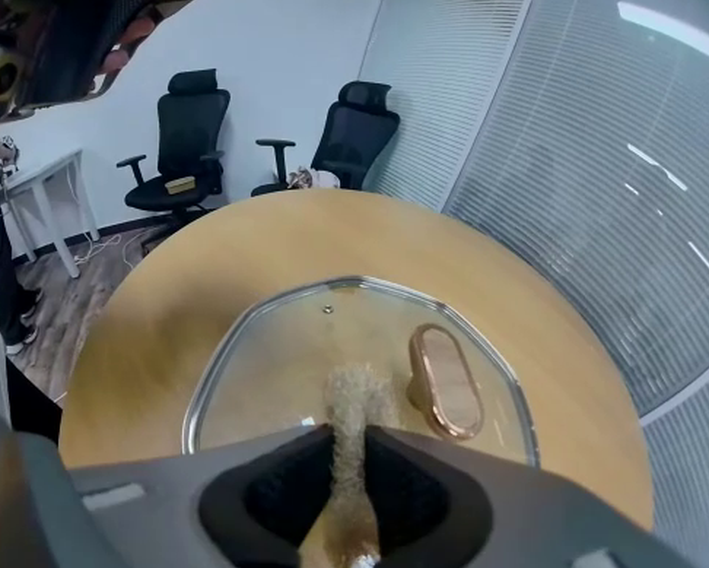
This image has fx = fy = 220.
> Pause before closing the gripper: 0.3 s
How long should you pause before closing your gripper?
0.3 seconds
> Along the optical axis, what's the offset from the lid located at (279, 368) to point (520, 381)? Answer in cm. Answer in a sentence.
The additional distance from the camera to point (520, 381), beyond the lid located at (279, 368), is 5.9 centimetres.
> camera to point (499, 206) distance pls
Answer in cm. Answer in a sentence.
As far as I can tell, point (499, 206) is 75.5 centimetres from the camera.
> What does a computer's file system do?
It organises how files are stored, named and found on a storage device.
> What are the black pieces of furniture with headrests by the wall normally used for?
They are office chairs, used for sitting on at a desk or table.
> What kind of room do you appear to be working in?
It looks like an office or meeting room with glass walls and blinds.
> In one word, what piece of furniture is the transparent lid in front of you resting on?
Table
